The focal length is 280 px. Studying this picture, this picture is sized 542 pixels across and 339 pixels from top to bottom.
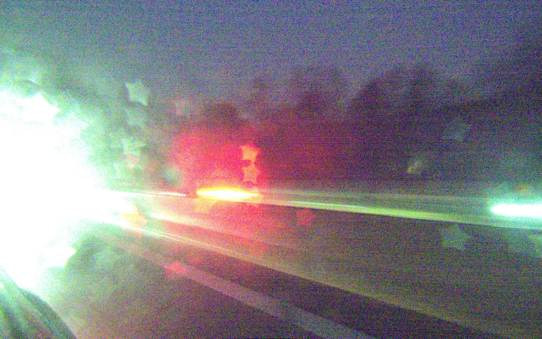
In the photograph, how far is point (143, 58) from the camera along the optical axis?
117 cm

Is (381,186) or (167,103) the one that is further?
(381,186)

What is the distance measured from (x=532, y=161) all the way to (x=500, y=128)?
3490 mm

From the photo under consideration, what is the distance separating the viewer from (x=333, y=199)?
29403mm

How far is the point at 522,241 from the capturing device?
2.63 m

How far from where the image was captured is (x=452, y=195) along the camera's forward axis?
22460mm

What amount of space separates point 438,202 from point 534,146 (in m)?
9.46

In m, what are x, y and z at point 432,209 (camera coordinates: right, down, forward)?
(13.57, 3.23, 23.04)

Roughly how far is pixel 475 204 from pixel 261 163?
27.0m

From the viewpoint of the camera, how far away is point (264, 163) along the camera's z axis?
1670 inches

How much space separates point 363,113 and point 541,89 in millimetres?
18076

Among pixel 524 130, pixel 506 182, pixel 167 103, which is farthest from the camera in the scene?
pixel 524 130

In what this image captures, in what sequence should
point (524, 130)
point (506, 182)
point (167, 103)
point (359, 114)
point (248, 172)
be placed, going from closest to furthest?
point (167, 103), point (506, 182), point (524, 130), point (359, 114), point (248, 172)

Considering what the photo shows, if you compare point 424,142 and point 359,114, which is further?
point 359,114

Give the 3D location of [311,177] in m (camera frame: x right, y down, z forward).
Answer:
(5.65, 1.05, 35.32)

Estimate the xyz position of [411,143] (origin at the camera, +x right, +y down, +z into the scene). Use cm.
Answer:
(1529, -254, 2976)

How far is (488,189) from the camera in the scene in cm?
2160

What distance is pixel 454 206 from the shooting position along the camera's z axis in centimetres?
2198

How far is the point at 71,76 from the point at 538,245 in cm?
368

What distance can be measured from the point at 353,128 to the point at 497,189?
60.2 ft

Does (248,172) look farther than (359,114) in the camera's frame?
Yes

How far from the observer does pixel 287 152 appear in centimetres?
4888

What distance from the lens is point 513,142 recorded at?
23795 mm
